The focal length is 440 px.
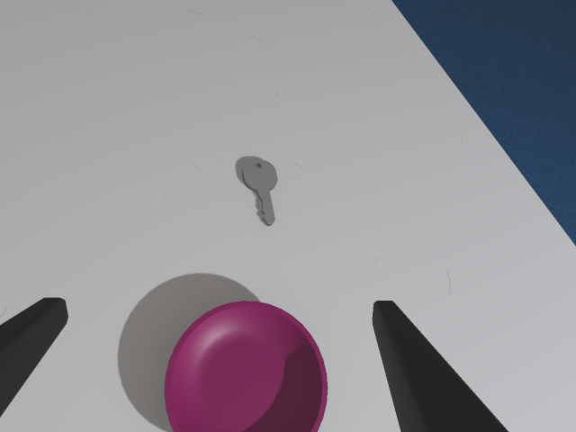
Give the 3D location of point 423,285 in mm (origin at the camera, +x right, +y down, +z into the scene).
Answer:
(91, 47, 297)

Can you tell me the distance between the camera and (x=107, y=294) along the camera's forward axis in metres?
0.236

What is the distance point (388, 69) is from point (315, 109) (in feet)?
0.302

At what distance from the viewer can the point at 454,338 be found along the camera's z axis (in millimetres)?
286

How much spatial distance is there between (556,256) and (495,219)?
0.057m

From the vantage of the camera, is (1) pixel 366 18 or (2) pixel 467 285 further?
(1) pixel 366 18

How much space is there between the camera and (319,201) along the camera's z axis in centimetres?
30.2

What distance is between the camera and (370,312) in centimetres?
27.7

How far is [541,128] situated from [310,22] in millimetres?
1811

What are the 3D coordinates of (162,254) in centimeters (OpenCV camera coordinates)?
(-7.2, 2.2, 25.4)

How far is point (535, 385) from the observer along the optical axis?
28.9 centimetres

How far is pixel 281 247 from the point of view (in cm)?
27.8

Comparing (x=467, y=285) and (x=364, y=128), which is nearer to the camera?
(x=467, y=285)

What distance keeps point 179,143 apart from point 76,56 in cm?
9.2

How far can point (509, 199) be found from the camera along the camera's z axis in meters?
0.358

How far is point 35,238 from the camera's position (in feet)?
0.779

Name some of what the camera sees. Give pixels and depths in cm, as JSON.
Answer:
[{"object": "key", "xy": [261, 184], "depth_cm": 29.0}, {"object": "bowl", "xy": [246, 373], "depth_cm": 23.5}]

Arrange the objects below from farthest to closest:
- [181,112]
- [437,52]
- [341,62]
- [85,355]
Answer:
[437,52]
[341,62]
[181,112]
[85,355]
